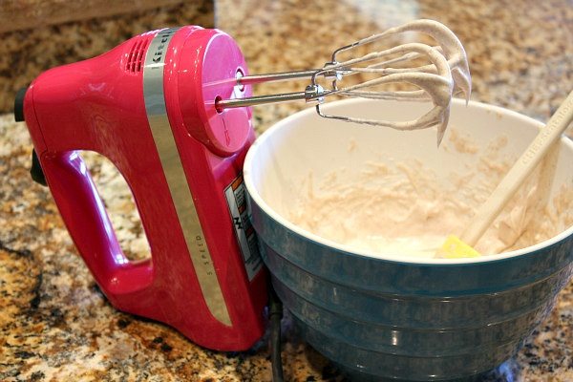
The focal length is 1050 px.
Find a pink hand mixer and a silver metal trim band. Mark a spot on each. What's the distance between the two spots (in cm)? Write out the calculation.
Pink hand mixer: at (195, 161), depth: about 68.0 cm
Silver metal trim band: at (178, 174), depth: about 68.6 cm
Offset in the image plane: about 1.4 cm
Depth offset = 68.6 - 68.0 = 0.6 cm
Distance = sqrt(offset in the image plane^2 + depth offset^2) = sqrt(1.4^2 + 0.6^2) = 1.5 cm
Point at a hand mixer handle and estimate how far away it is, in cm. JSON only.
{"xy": [93, 225], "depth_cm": 76.9}
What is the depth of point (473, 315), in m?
0.64
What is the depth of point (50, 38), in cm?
100.9
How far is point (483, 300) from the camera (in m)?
0.63
